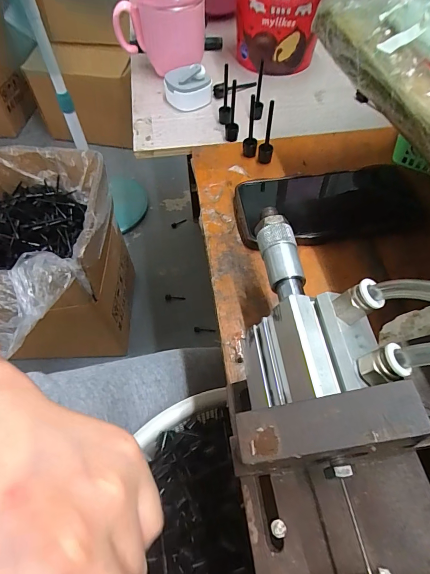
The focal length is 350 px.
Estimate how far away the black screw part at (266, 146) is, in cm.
34.5
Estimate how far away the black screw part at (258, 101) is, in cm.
39.7
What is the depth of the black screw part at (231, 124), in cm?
37.6
